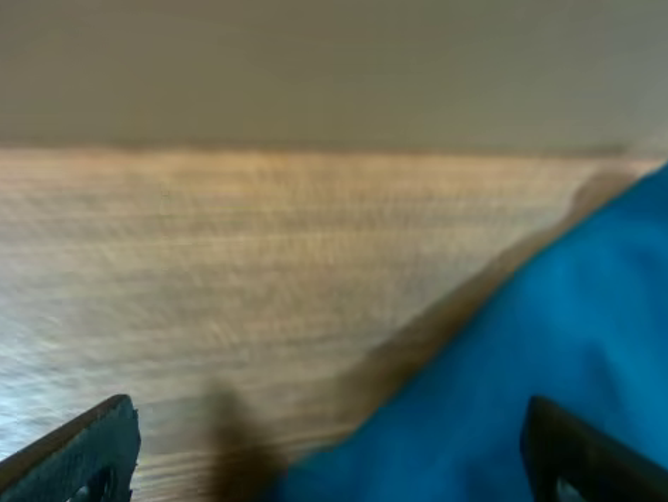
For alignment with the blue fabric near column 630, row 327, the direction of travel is right.
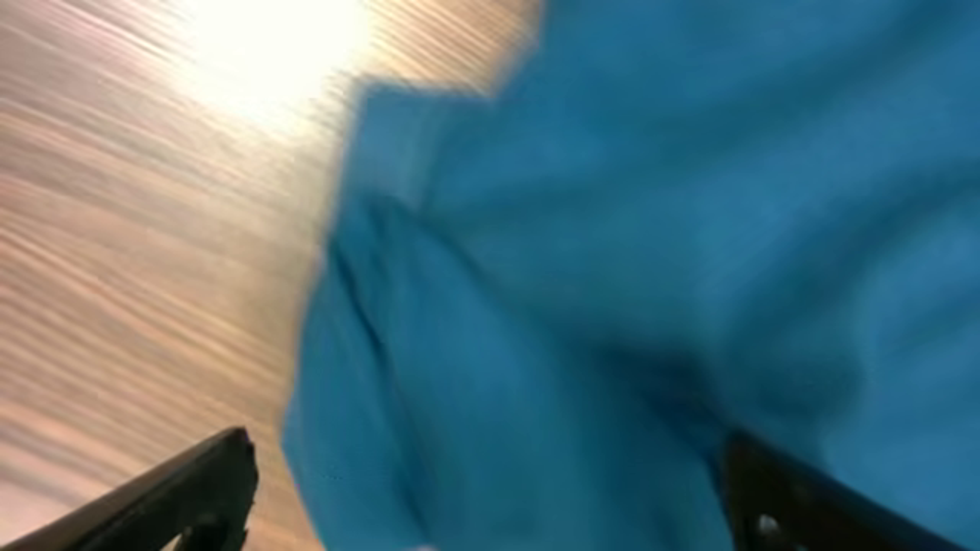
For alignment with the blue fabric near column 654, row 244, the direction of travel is right.
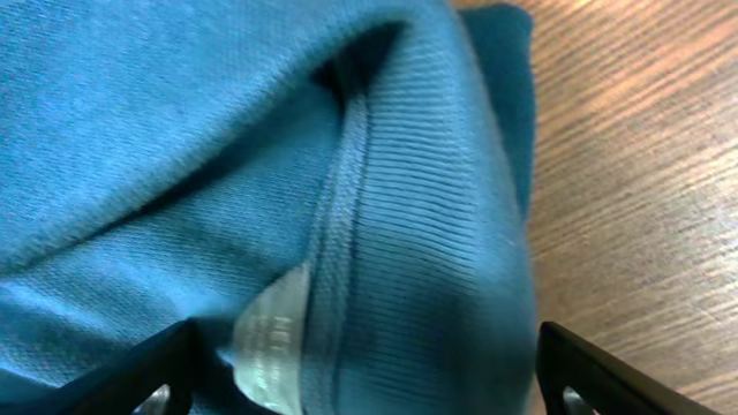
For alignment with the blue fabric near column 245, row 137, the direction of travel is left.
